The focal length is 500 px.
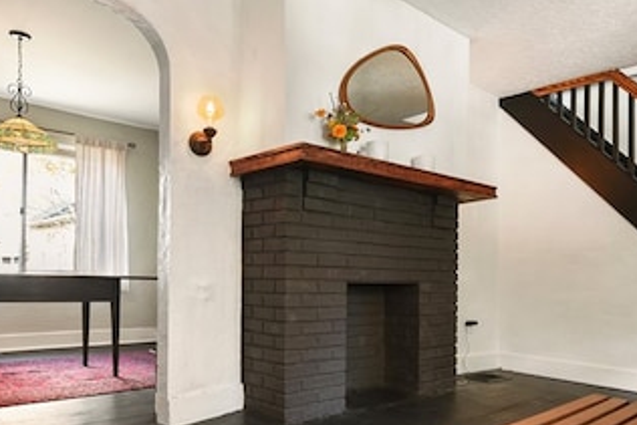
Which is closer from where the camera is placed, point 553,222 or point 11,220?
point 553,222

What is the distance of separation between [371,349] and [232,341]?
111 cm

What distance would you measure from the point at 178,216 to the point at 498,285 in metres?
3.15

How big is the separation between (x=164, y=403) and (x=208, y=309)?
0.58 m

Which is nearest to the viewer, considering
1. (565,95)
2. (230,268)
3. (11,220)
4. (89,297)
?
(230,268)

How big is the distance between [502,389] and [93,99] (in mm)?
5176

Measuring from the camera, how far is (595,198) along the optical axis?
405 centimetres

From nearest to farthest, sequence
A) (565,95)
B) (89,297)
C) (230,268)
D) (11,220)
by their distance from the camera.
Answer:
(230,268) < (89,297) < (565,95) < (11,220)

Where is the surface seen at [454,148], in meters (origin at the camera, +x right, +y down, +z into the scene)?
(1.08, -0.48, 3.87)

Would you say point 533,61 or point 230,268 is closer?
point 230,268

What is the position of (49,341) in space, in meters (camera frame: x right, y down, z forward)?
(-3.00, 1.50, 5.77)

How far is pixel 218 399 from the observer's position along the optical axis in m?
2.93

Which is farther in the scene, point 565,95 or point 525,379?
point 565,95

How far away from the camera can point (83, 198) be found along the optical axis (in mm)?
6148

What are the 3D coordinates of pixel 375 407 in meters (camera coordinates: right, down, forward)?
(0.38, 1.28, 3.10)

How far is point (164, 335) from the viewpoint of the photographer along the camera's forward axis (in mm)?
2821

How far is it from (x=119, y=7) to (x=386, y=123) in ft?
5.55

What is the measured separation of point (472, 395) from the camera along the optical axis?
3.41 m

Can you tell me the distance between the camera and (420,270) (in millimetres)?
3531

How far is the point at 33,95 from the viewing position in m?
5.82

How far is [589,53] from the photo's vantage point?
13.0ft

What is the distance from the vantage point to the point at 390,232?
133 inches

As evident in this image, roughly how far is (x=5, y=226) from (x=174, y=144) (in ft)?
12.5
